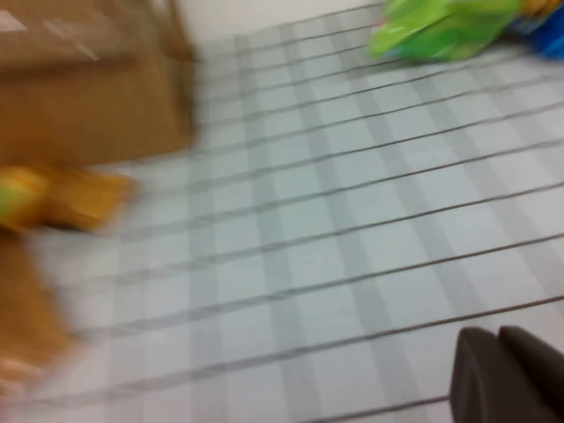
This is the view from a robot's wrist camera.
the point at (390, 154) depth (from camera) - 40.0 cm.
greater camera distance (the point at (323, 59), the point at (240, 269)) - The point at (323, 59).
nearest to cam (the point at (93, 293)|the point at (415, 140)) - The point at (93, 293).
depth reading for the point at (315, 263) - 33.7 cm.
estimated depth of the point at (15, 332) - 31.8 cm.
